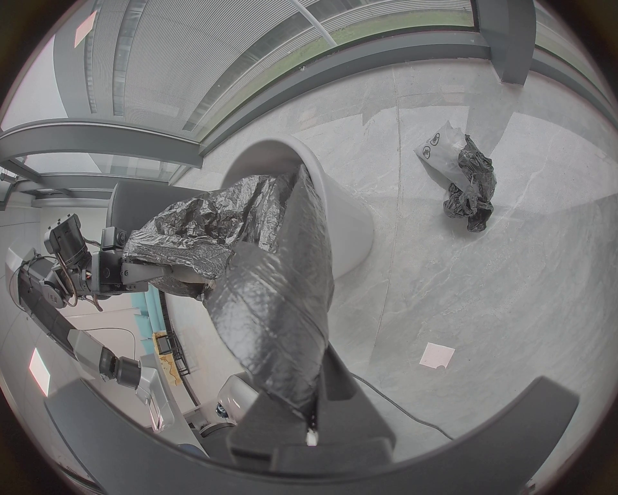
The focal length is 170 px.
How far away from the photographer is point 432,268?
10.70 inches

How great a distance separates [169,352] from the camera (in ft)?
6.574

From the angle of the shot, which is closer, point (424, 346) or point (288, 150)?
point (288, 150)

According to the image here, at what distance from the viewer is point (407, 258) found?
300 mm

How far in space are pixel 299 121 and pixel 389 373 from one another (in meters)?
0.730

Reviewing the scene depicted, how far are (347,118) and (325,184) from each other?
1.184ft

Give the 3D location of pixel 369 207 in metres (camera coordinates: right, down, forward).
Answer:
(0.130, -0.089, 0.342)

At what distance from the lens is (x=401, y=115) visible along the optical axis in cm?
27.7

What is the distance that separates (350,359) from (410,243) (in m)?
0.319

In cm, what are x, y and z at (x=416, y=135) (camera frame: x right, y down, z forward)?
(22.2, -23.4, 26.7)

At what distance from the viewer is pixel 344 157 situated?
0.367 metres

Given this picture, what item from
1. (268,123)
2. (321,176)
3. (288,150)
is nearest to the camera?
(321,176)

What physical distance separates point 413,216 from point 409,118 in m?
0.219

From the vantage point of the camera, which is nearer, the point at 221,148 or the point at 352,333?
the point at 352,333

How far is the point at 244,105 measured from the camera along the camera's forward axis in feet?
1.803

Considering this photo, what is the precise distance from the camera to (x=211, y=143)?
2.512 ft

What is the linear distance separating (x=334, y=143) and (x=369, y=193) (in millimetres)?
165

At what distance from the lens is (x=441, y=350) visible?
25.4 centimetres

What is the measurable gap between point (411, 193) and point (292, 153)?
247mm

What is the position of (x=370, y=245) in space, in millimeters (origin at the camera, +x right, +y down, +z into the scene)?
(125, -8, 326)

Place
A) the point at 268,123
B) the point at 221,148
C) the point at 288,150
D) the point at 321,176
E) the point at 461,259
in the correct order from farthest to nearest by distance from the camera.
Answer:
the point at 221,148 → the point at 268,123 → the point at 461,259 → the point at 288,150 → the point at 321,176

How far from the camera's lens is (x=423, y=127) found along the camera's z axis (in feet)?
0.838

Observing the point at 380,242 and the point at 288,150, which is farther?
the point at 380,242
